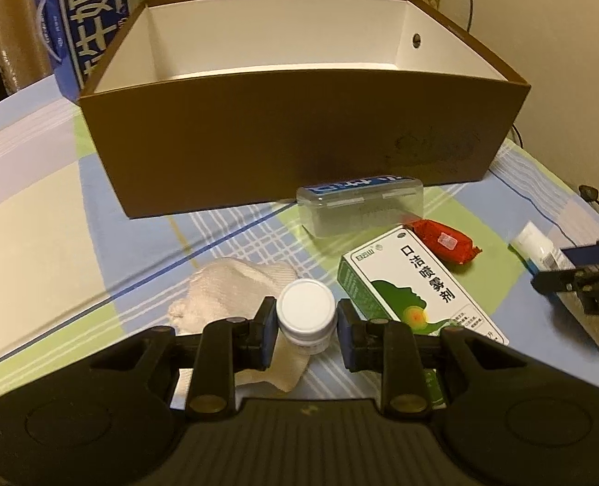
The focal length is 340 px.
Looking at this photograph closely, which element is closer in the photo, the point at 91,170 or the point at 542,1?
the point at 91,170

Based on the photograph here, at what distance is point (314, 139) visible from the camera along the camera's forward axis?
231mm

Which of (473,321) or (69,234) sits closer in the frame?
(473,321)

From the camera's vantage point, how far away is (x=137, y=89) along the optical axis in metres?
0.170

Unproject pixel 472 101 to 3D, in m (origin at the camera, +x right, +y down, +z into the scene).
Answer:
(0.133, -0.107, 0.223)

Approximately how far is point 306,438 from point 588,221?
1.330 ft

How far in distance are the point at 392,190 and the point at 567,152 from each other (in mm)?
732

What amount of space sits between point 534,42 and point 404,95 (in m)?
0.702

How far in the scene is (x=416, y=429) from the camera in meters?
0.054

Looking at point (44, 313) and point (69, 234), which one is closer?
point (44, 313)

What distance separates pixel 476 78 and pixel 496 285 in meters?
0.162

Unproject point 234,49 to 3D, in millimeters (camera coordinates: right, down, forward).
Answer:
(-85, -244, 383)

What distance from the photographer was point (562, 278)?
0.677ft

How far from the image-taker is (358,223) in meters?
0.228

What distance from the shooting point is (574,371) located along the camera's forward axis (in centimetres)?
19.2

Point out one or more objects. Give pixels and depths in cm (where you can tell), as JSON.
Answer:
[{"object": "big brown cardboard box", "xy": [299, 142], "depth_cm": 23.1}, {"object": "checked tabletop", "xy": [32, 225], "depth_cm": 24.9}, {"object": "small white-capped jar", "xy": [306, 315], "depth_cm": 13.3}, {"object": "crumpled white cloth", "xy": [230, 287], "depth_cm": 18.5}, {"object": "clear plastic case", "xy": [360, 210]}, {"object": "red snack packet", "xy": [445, 241], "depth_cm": 23.0}]

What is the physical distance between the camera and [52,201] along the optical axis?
265 mm

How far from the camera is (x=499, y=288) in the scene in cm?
24.1
